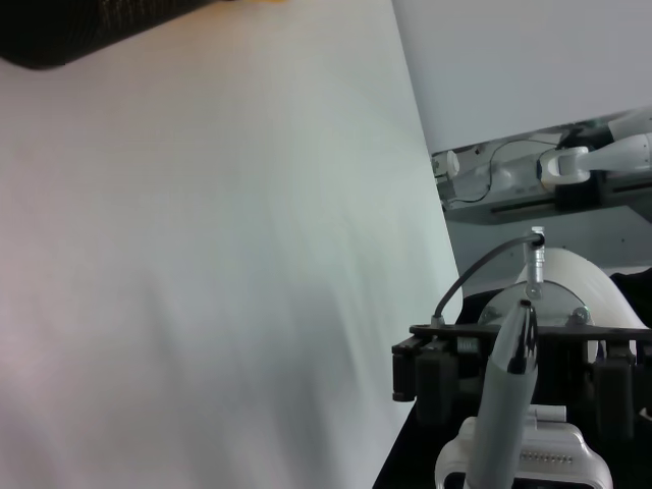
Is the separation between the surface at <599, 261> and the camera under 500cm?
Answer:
Yes.
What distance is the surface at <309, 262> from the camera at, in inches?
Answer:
Around 18.5in.
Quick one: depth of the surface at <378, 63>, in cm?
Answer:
Around 65.4cm.
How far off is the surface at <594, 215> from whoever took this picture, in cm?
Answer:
Around 185.1cm.
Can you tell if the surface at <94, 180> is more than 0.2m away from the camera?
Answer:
Yes.
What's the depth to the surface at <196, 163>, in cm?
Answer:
Around 37.1cm.
